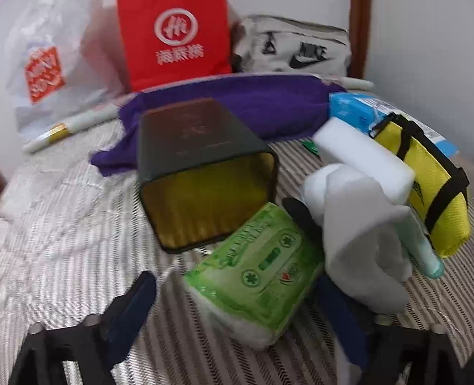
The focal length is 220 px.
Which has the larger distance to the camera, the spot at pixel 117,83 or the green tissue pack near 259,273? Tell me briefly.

The spot at pixel 117,83.

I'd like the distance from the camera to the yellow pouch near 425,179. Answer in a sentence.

That's 10.6 centimeters.

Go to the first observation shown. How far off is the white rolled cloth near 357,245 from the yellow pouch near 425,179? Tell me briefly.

About 8.6 centimeters apart.

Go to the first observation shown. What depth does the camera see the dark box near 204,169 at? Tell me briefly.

Estimated at 11.2 centimeters.

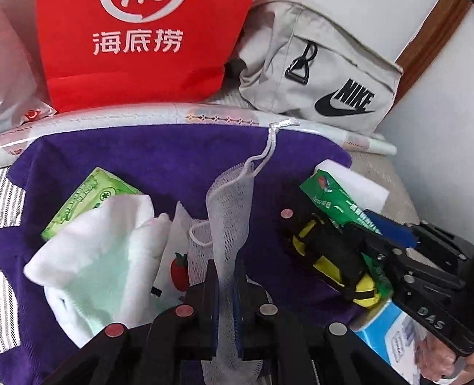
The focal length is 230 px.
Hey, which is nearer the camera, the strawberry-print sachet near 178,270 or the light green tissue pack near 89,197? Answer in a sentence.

The strawberry-print sachet sits closer.

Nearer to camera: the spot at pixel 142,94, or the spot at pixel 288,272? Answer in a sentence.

The spot at pixel 288,272 is the nearer one.

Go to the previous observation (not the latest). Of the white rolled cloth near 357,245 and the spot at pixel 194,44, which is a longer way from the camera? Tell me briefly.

Farther: the spot at pixel 194,44

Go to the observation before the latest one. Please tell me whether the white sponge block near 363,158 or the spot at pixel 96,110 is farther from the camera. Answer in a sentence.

I'd go with the spot at pixel 96,110.

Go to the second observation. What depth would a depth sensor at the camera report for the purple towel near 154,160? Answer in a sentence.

It's roughly 19.7 centimeters from the lens.

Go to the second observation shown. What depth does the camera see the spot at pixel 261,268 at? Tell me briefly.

Close to 17.9 centimeters.

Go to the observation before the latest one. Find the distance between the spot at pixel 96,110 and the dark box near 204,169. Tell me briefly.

Somewhere around 36.2 centimeters.

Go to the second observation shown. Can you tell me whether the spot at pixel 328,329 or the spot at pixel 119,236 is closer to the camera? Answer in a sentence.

The spot at pixel 328,329 is nearer the lens.

